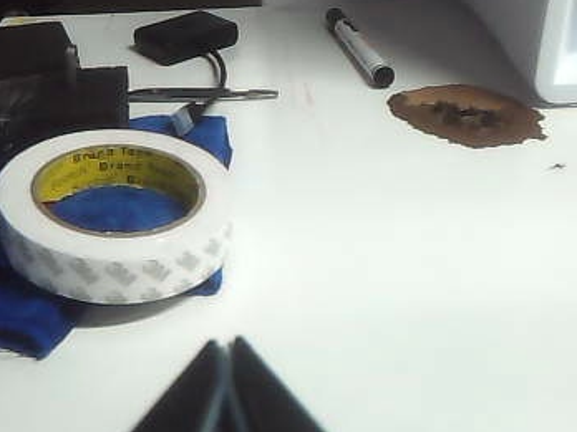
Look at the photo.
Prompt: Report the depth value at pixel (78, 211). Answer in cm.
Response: 37.5 centimeters

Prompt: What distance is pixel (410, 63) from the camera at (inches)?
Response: 22.9 inches

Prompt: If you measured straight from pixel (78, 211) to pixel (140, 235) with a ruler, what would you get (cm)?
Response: 5.9 centimeters

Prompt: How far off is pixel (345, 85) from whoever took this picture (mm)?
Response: 555 millimeters

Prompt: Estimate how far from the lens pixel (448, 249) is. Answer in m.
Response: 0.396 meters

